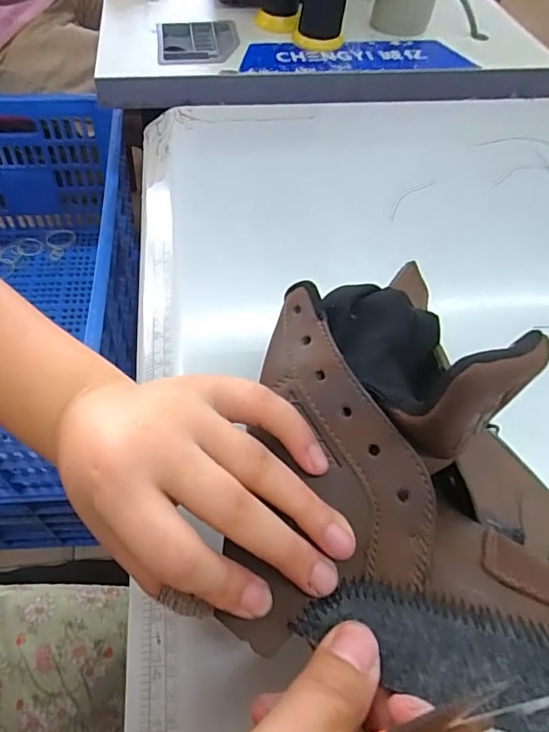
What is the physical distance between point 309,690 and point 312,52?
608 millimetres

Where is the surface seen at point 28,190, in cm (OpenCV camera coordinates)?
(-47.4, -33.7, 85.7)

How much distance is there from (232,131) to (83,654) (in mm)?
486

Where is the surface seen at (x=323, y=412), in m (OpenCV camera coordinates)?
(0.019, 0.019, 0.220)

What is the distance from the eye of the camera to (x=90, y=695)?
0.393 meters

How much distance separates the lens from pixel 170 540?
17.5cm

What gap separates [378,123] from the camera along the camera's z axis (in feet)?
1.679

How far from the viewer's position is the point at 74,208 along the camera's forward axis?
92.9 cm

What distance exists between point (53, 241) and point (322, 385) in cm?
87.4

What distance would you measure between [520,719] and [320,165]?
434 mm

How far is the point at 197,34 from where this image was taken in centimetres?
57.5

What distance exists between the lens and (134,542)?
17.6cm

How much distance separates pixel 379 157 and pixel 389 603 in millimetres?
414

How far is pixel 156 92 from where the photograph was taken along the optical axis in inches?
19.76

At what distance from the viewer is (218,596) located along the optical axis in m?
0.185

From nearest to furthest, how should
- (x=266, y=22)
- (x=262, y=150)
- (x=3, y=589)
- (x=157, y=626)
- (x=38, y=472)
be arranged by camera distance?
1. (x=157, y=626)
2. (x=3, y=589)
3. (x=262, y=150)
4. (x=266, y=22)
5. (x=38, y=472)

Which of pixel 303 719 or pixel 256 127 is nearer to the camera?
pixel 303 719

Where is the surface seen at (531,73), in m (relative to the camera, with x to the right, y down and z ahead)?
(0.287, -0.337, 0.583)

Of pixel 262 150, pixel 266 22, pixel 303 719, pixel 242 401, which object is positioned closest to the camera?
pixel 303 719

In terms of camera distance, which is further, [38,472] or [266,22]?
[38,472]

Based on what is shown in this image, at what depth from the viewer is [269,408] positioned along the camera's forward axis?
0.208 metres

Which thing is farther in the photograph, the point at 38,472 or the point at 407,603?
the point at 38,472

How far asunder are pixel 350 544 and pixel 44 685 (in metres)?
0.324
